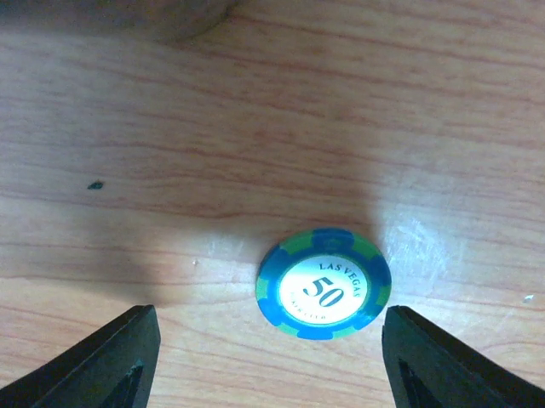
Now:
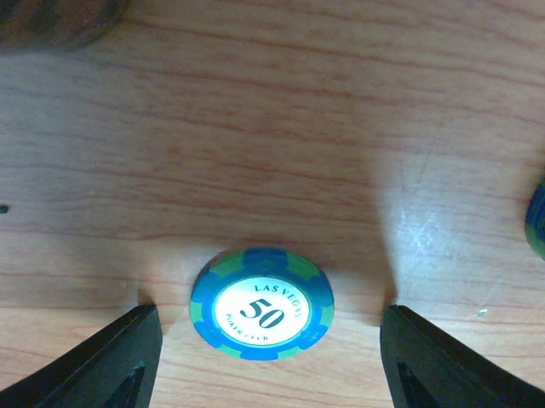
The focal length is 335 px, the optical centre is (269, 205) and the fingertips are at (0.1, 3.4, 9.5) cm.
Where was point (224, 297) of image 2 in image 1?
[290, 274]
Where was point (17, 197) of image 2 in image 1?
[111, 174]
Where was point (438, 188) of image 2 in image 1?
[494, 174]
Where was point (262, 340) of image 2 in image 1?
[320, 319]
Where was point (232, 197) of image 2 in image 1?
[307, 179]
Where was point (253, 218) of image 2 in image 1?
[323, 199]
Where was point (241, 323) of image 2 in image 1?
[302, 301]
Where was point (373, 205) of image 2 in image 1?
[436, 190]
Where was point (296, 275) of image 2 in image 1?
[359, 255]
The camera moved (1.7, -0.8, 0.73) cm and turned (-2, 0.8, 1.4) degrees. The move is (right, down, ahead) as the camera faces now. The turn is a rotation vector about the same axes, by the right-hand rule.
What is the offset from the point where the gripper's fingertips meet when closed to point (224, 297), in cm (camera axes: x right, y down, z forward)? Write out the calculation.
Match in image 1: (290, 274)
Lens distortion: small
Corrected for the turn = (290, 274) rotated by (2, -0.8, -1.4) degrees = (287, 261)
Parallax in x = 287 − 224 = 63 px
Pixels from centre = 287 − 269 = 18 px
Depth = (focal length × move right − pixels from centre × move ahead) / parallax = (335 × 1.7 − 18 × 0.73) / 63 = (569.5 − 13.14) / 63 = 556.36 / 63 = 8.8 cm
Right of the camera = (x − centre x) × depth / focal length = (224 − 269) × 8.8 / 335 = -1.2 cm
Down from the camera = (y − centre y) × depth / focal length = (297 − 205) × 8.8 / 335 = 2.4 cm
From the fingertips = (right, down, depth) − fingertips = (-1.2, 2.4, 8.8) − (0.1, 3.4, 9.5) = (-1.3, -1.0, -0.7) cm
Would the fingertips close on that exact spot? maybe
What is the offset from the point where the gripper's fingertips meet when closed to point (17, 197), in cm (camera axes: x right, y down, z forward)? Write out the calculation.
Match in image 1: (111, 174)
Lens distortion: small
Corrected for the turn = (111, 174) rotated by (2, -0.8, -1.4) degrees = (104, 166)
Parallax in x = 104 − 17 = 87 px
Pixels from centre = 104 − 269 = -165 px
Depth = (focal length × move right − pixels from centre × move ahead) / parallax = (335 × 1.7 − (-165) × 0.73) / 87 = (569.5 − (-120.45)) / 87 = 689.95 / 87 = 7.9 cm
Right of the camera = (x − centre x) × depth / focal length = (17 − 269) × 7.9 / 335 = -5.9 cm
Down from the camera = (y − centre y) × depth / focal length = (197 − 205) × 7.9 / 335 = -0.2 cm
From the fingertips = (right, down, depth) − fingertips = (-5.9, -0.2, 7.9) − (0.1, 3.4, 9.5) = (-6.0, -3.6, -1.6) cm
Would the fingertips close on that exact spot? no
